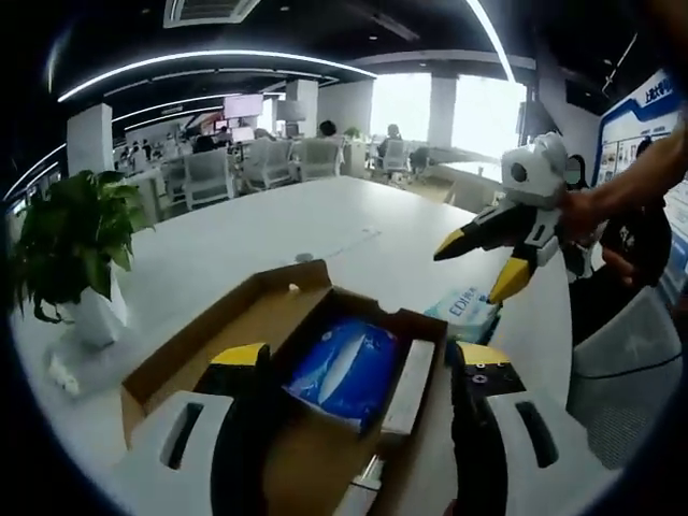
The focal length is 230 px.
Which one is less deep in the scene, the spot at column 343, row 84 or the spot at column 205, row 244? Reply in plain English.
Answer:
Of the spot at column 343, row 84 and the spot at column 205, row 244, the camera is closer to the spot at column 205, row 244.
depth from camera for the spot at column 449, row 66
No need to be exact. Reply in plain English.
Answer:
The scene depth at the spot at column 449, row 66 is 128in.
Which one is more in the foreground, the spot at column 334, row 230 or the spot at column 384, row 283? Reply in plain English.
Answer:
Of the two, the spot at column 334, row 230 and the spot at column 384, row 283, the one nearest the camera is the spot at column 384, row 283.
